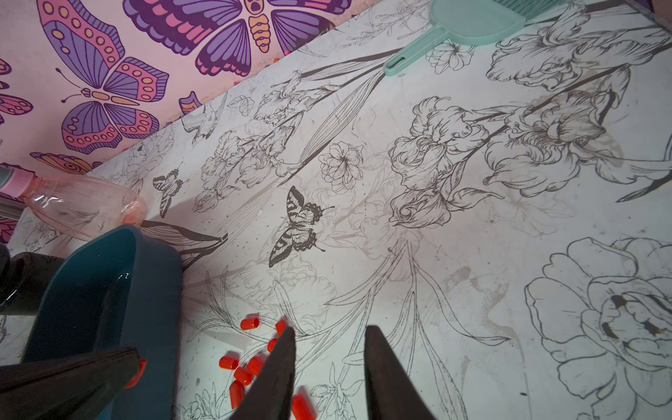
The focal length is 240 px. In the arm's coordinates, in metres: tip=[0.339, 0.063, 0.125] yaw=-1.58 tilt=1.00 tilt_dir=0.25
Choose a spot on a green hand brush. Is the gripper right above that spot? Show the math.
Green hand brush: pixel (477, 22)
Going straight down, the gripper lands at: (384, 339)
Offset right in the image ≈ 0.138 m
Offset up in the image ≈ 0.297 m
Image right, in the arm's axes = (cos(yaw), sin(yaw)) = (cos(-1.58), sin(-1.58)) = (-0.009, -1.000)
Image up, in the arm's axes = (-sin(yaw), cos(yaw)) = (1.000, -0.009)
Move = offset right · image right + offset up · image up = 0.138 · (-0.009, -1.000) + 0.297 · (1.000, -0.009) = (0.296, -0.141) m
Target = tip + move = (0.339, 0.063) + (0.296, -0.141) = (0.635, -0.078) m
Length of the move = √(0.296² + (-0.141)²) = 0.328 m
Lined up (within 0.02 m)? 0.328 ≥ 0.02, so no
